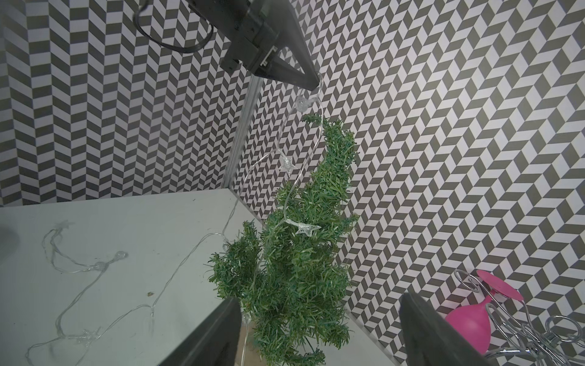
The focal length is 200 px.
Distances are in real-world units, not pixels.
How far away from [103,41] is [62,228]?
0.40 meters

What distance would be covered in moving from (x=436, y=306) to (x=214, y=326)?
0.57m

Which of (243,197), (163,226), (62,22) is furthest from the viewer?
(243,197)

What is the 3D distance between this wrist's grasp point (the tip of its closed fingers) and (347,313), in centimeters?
61.1

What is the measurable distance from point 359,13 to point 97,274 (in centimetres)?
83.8

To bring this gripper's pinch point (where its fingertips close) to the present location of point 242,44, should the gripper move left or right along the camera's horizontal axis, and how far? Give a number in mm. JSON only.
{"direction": "left", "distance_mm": 57}

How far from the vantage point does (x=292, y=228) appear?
0.29 metres

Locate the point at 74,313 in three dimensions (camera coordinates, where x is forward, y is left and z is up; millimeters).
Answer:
(357, 395, -205)

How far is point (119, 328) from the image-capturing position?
1.196 ft

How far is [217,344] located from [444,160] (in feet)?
1.74

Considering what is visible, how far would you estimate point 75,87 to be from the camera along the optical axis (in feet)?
1.52

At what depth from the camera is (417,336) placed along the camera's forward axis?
0.07 m

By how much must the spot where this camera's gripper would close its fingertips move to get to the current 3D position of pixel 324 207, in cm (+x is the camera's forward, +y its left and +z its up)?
(19.2, -3.4, 2.5)

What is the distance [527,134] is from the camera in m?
0.38

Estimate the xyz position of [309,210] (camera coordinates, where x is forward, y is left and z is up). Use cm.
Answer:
(28.2, -1.4, -2.9)

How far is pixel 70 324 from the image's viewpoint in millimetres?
343

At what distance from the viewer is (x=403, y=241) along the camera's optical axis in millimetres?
512

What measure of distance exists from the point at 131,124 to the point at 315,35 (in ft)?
1.92

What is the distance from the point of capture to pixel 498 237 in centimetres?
41.3

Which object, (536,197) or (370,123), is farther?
(370,123)

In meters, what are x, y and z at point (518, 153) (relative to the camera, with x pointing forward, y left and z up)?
(0.390, -0.417, 0.061)

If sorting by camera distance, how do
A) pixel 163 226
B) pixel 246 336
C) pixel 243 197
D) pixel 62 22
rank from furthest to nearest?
pixel 243 197, pixel 163 226, pixel 62 22, pixel 246 336

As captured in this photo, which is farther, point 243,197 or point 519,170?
point 243,197

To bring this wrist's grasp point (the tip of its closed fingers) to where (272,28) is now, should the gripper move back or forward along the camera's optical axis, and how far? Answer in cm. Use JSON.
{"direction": "forward", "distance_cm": 11.0}

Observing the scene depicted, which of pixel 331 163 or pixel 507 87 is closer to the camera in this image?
pixel 331 163

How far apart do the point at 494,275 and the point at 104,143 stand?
0.97 meters

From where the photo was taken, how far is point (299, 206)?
0.965ft
